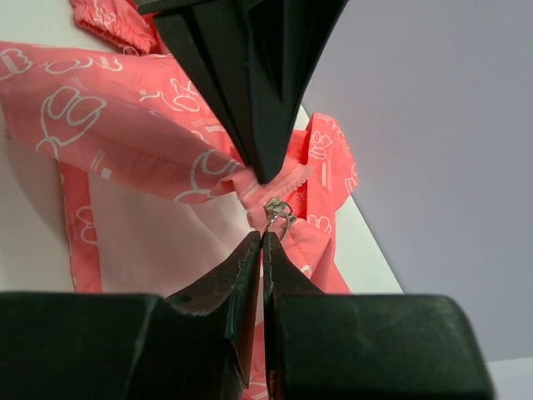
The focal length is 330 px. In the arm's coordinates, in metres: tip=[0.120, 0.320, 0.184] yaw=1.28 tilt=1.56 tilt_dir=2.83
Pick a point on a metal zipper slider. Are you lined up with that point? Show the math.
Metal zipper slider: pixel (277, 210)
Spot straight below the gripper: (100, 323)
Gap right in the picture ~ 0.006 m
Gap up in the picture ~ 0.018 m
Picture right, in the arm's axes = (cos(yaw), sin(yaw)) = (cos(1.28), sin(1.28)) = (0.287, 0.958)
Picture up, in the arm's axes = (-sin(yaw), cos(yaw)) = (-0.958, 0.287)
Move = gap right * picture right + gap up * picture up = 0.006 * (0.287, 0.958) + 0.018 * (-0.958, 0.287) = (-0.016, 0.011) m
Goal = tip + move = (0.120, 0.320) + (-0.016, 0.011) = (0.104, 0.331) m
Distance to move = sqrt((-0.016)**2 + 0.011**2) = 0.019 m
Lined up (within 0.02 m)? 0.019 < 0.02, so yes
